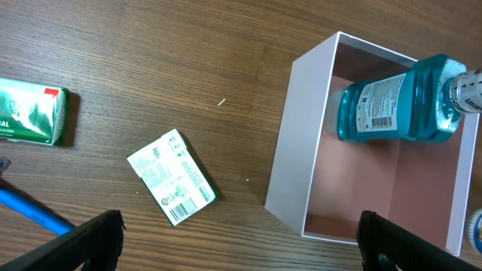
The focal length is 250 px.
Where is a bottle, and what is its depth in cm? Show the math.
Location: (409, 105)
Endpoints: (409, 69), (409, 139)
Apparent span = 139 − 69 = 70 px
Actual span ≈ 6.7 cm
Distance from the camera = focal length × actual span ÷ apparent span = 250 × 6.7 ÷ 70 = 23.9 cm
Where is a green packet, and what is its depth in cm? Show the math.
Location: (34, 102)
Endpoints: (28, 140), (35, 84)
Apparent span = √((35 − 28)² + (140 − 84)²) = 56 px
Actual span ≈ 5.2 cm
Distance from the camera = focal length × actual span ÷ apparent span = 250 × 5.2 ÷ 56 = 23.2 cm
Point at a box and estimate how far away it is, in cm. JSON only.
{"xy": [401, 179], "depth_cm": 33.9}
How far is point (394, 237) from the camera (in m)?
0.073
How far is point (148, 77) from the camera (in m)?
0.271
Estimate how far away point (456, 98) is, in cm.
18.8
